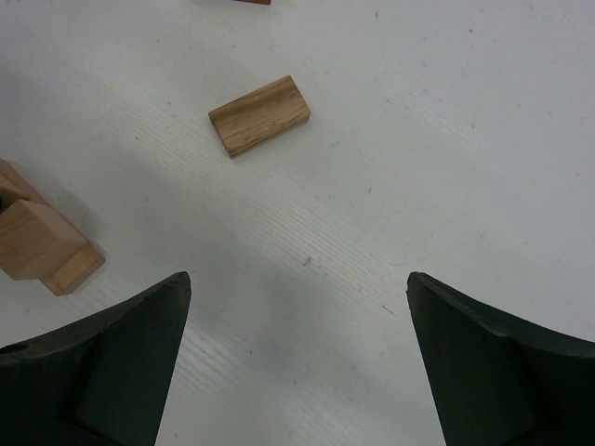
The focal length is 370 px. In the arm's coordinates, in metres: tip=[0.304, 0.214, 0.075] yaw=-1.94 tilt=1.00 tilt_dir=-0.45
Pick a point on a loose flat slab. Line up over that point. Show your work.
Loose flat slab: at (259, 116)
Going straight down, the gripper lands at: (286, 272)
Offset right in the image ≈ -0.018 m
Offset up in the image ≈ 0.099 m
Image right, in the arm's axes = (cos(yaw), sin(yaw)) = (cos(-1.94), sin(-1.94)) = (-0.361, -0.933)
Image up, in the arm's axes = (-sin(yaw), cos(yaw)) = (0.933, -0.361)
Move = offset right × image right + offset up × image up = -0.018 × (-0.361, -0.933) + 0.099 × (0.933, -0.361) = (0.099, -0.019) m
Target = tip + move = (0.304, 0.214) + (0.099, -0.019) = (0.403, 0.195) m
Distance to move = √(0.099² + (-0.019)²) = 0.101 m
Lined up already (within 0.02 m)? 0.101 ≥ 0.02, so no
